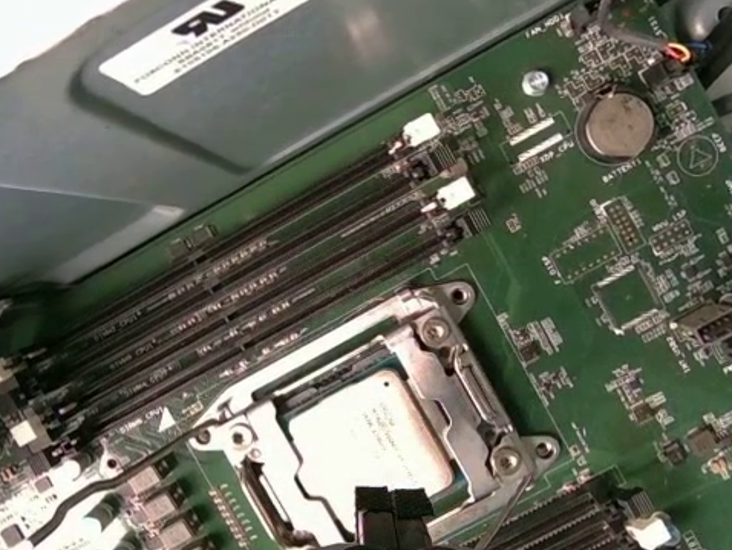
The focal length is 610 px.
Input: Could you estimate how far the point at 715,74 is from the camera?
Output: 0.197 m.
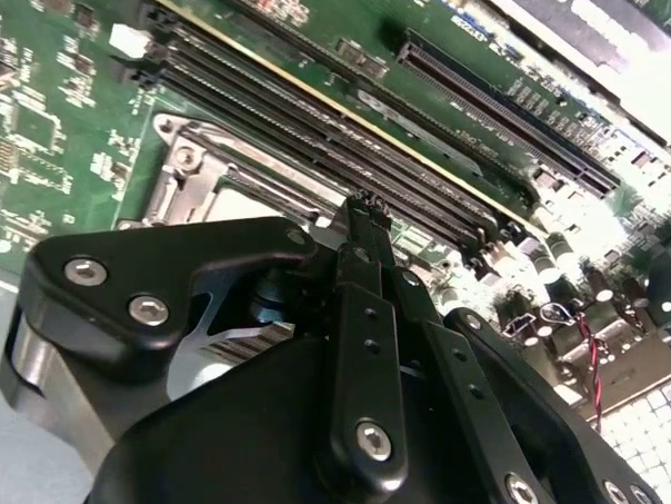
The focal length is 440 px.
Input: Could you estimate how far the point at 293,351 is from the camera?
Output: 0.083 m.
